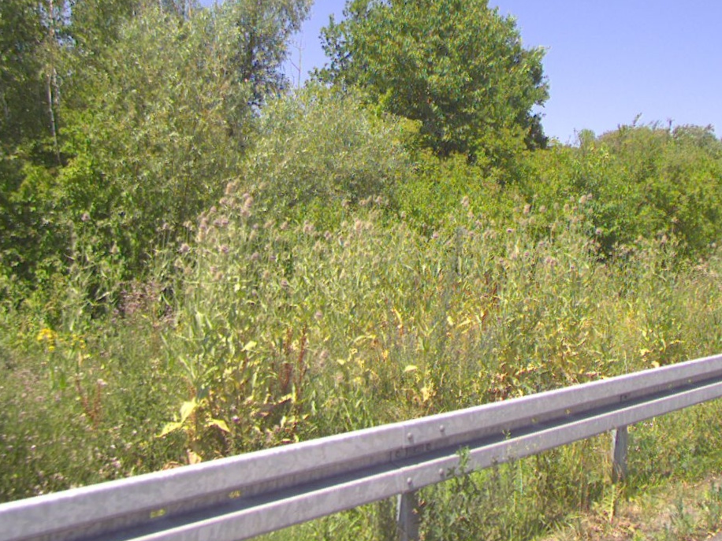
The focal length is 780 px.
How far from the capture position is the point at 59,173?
33.5ft

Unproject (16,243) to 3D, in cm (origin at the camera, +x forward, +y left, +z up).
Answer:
(1074, 485, 36)

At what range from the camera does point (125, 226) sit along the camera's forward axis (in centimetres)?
1090

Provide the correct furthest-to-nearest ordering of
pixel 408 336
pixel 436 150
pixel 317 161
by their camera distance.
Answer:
pixel 436 150 > pixel 317 161 > pixel 408 336

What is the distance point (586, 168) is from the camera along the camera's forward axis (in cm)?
2099

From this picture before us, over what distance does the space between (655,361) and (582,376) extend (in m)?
1.23

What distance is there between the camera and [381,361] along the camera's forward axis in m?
7.60

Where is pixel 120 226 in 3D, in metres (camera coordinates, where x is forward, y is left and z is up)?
(10.87, 3.40, 0.60)

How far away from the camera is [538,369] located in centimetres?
771

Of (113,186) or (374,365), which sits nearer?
(374,365)

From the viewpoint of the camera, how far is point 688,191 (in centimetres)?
2367

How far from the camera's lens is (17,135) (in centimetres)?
1211

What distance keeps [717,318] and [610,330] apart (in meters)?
2.07

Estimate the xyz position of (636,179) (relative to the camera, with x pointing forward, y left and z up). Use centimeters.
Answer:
(2327, -800, 257)

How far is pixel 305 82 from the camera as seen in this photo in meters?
16.8

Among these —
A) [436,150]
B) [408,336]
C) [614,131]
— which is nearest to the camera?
[408,336]

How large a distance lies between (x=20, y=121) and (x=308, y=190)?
6.14m

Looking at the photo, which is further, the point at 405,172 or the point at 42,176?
the point at 405,172

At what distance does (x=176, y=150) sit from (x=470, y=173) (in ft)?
32.4

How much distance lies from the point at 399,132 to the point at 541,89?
1551 centimetres

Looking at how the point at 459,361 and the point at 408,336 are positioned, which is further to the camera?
the point at 408,336

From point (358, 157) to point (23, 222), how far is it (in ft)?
23.2

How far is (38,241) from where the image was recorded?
10.8m
